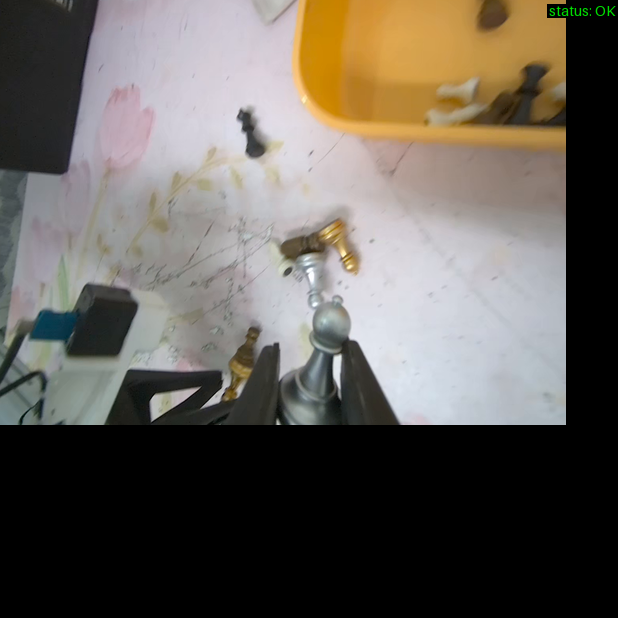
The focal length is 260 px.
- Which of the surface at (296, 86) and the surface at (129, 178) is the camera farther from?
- Between the surface at (296, 86) and the surface at (129, 178), the more distant from the lens is the surface at (129, 178).
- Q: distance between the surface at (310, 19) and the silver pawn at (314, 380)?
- From the surface at (310, 19) to the silver pawn at (314, 380) it is 18.8 centimetres.
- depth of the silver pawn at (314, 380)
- The depth of the silver pawn at (314, 380) is 8.2 centimetres.
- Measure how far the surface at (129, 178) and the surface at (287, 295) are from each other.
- The direct distance between the surface at (129, 178) and the surface at (287, 295) works out to 25.7 centimetres.
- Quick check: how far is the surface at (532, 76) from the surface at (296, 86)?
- The surface at (532, 76) and the surface at (296, 86) sit about 14.5 centimetres from each other.
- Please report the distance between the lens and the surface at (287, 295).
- The distance between the lens and the surface at (287, 295) is 24.0 centimetres.
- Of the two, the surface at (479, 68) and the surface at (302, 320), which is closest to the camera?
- Comparing the surface at (479, 68) with the surface at (302, 320), the nearer to the camera is the surface at (479, 68).
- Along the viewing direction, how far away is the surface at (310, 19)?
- Along the camera's viewing axis, the surface at (310, 19) is 17.0 centimetres out.
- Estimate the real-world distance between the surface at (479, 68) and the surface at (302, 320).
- A straight line from the surface at (479, 68) to the surface at (302, 320) would be 22.5 centimetres long.
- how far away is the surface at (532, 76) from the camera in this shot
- The image puts the surface at (532, 76) at a depth of 14.7 centimetres.
